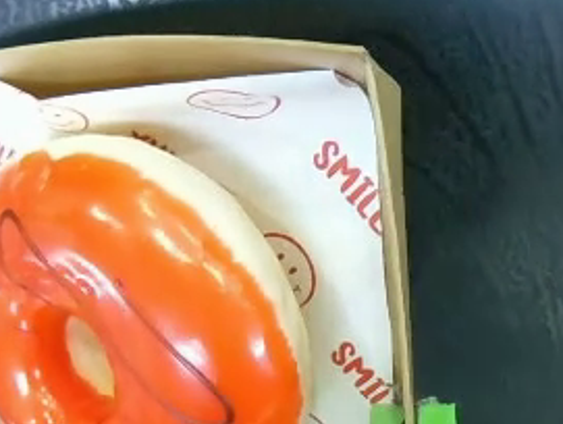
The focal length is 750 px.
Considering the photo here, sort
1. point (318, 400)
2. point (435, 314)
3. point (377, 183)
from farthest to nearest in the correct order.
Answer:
point (435, 314), point (318, 400), point (377, 183)

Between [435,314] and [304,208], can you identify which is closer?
[304,208]

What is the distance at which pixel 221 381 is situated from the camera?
137mm

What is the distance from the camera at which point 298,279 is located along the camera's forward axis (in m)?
0.151

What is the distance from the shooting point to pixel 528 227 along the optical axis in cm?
18.6

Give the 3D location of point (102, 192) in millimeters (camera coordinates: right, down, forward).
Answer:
(-33, -4, 138)

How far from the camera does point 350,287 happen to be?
0.149 meters

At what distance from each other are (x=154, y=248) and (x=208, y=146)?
0.078 feet

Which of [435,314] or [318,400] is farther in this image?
[435,314]

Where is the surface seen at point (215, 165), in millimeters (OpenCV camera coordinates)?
(-13, -9, 147)

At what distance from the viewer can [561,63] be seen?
16.9cm

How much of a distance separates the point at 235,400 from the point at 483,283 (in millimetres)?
84

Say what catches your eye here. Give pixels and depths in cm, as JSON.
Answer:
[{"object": "red donut", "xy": [129, 333], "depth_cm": 13.9}, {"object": "box", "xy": [391, 177], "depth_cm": 13.8}]

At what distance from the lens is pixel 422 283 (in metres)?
0.195

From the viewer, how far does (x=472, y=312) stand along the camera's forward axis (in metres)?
0.196

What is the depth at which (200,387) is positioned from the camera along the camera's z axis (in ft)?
0.452

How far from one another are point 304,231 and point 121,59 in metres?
0.053

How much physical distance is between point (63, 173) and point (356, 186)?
0.057m
